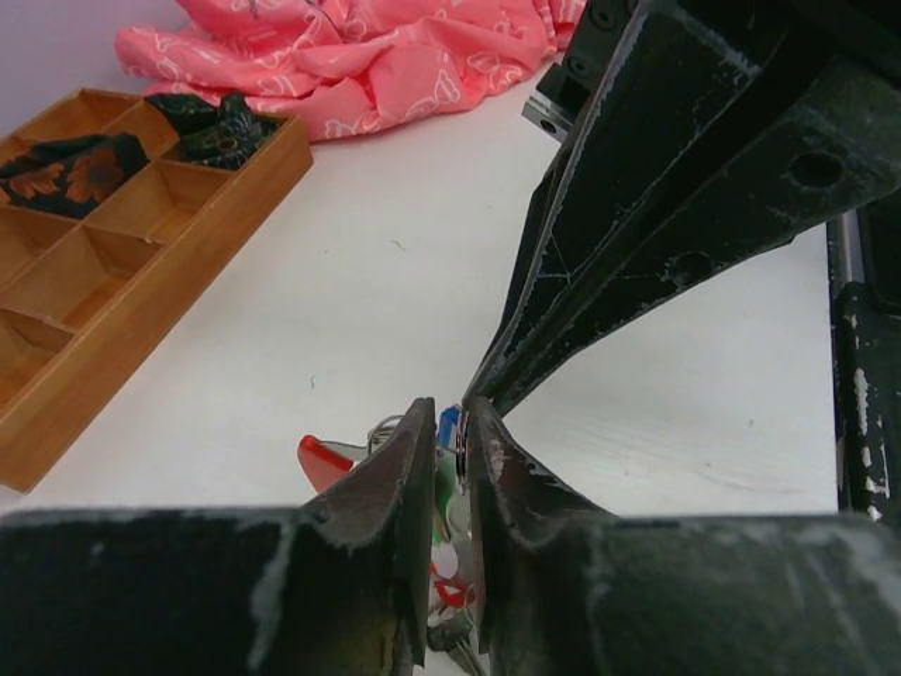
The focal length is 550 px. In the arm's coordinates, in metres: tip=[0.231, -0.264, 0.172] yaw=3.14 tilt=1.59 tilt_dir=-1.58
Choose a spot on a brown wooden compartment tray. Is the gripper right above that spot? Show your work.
Brown wooden compartment tray: pixel (95, 288)
Going straight down, the gripper lands at: (492, 586)
Error right in the image ~ -0.292 m
Error up in the image ~ 0.222 m
Image right, in the arm's axes = (cos(yaw), sin(yaw)) = (cos(3.14), sin(3.14)) = (-1.000, 0.002)
Image up, in the arm's axes = (-sin(yaw), cos(yaw)) = (-0.002, -1.000)
Move = error right * image right + error up * image up = -0.292 * (-1.000, 0.002) + 0.222 * (-0.002, -1.000) = (0.292, -0.223) m
Goal = tip + move = (0.231, -0.264) + (0.292, -0.223) = (0.523, -0.487) m
Length of the move = sqrt(0.292**2 + (-0.223)**2) = 0.367 m
Lined up (within 0.02 m)? 0.367 >= 0.02, so no
